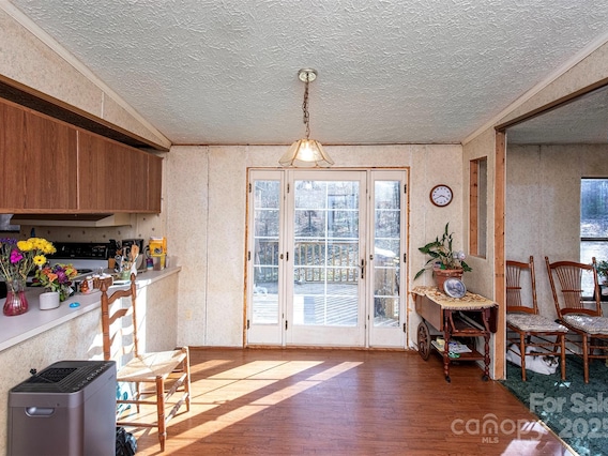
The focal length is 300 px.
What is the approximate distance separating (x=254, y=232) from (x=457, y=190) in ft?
8.10

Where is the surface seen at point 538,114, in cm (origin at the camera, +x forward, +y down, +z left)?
(235, -87, -178)

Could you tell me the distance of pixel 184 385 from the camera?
104 inches

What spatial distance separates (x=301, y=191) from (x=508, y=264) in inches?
100

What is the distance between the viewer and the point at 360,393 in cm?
270

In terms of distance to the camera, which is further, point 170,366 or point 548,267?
point 548,267

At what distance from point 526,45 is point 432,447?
260 centimetres

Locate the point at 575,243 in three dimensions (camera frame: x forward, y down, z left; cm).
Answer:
(367, 18, -320)

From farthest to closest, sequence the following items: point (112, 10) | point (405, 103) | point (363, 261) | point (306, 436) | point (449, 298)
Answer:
point (363, 261) → point (449, 298) → point (405, 103) → point (306, 436) → point (112, 10)

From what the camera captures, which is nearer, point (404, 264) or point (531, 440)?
point (531, 440)

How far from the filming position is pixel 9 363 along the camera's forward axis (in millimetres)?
1458

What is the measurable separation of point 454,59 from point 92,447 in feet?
9.82

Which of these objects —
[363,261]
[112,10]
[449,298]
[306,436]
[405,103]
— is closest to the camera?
[112,10]

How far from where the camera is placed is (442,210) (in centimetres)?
364

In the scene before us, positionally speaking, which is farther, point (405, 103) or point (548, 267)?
point (548, 267)

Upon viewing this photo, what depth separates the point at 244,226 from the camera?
3.66 meters

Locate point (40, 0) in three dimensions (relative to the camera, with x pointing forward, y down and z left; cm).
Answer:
(148, -113, 131)

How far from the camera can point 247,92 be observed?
7.88 feet

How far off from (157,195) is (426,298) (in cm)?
322

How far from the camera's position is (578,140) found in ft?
11.5

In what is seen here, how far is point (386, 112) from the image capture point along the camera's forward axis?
278cm

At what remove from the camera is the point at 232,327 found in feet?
12.0

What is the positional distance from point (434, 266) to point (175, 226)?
3090 millimetres
